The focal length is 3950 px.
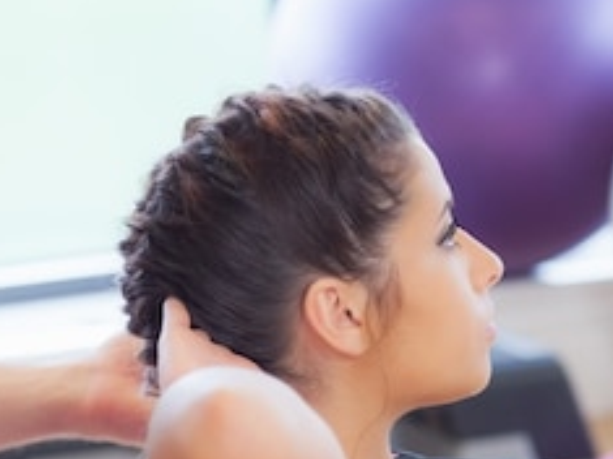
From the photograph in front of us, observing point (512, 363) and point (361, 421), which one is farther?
point (512, 363)

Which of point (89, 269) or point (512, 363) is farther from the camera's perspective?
point (89, 269)

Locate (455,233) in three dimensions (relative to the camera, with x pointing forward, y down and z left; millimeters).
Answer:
(2973, 3, -112)

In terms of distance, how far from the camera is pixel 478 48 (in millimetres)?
6166

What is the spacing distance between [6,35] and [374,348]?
5.78m

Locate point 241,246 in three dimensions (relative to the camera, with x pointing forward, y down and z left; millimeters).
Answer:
(2818, 12, 47)

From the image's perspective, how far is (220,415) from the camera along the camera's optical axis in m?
2.29

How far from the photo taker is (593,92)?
6324 millimetres

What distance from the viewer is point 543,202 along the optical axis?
252 inches

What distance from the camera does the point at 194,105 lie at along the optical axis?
28.0ft

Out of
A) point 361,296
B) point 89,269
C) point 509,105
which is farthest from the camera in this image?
point 89,269

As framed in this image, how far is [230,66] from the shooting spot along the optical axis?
27.8 ft

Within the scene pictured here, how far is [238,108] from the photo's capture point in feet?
9.57

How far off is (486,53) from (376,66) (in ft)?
0.56

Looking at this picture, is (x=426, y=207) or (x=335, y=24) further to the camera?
(x=335, y=24)

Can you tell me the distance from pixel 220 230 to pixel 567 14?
3464 millimetres

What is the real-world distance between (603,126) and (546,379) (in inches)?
18.0

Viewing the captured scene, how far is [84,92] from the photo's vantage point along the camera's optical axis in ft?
28.1

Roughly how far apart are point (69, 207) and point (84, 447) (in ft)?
8.04

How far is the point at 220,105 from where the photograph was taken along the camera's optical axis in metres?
2.96

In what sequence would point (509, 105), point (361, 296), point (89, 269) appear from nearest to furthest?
point (361, 296) < point (509, 105) < point (89, 269)

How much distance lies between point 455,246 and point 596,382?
4.12 m

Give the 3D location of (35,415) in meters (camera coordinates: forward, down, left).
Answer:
(3.65, 0.17, 0.25)
